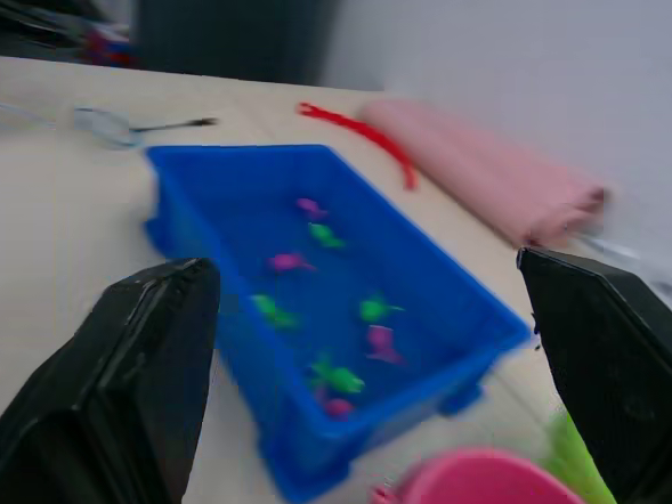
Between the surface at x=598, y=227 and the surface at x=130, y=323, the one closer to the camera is the surface at x=130, y=323.
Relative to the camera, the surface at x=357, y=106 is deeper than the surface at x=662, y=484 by 77.8 centimetres.
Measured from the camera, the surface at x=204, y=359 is 8.6 centimetres away.
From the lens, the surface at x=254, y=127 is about 64.8 centimetres away.
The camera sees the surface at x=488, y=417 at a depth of 34.0 centimetres.
